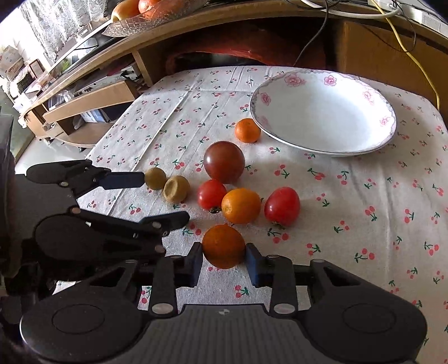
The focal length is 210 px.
breadth of the larger dark red fruit at (223, 158): 4.1 cm
estimated depth of the white flowered plate: 23.8 cm
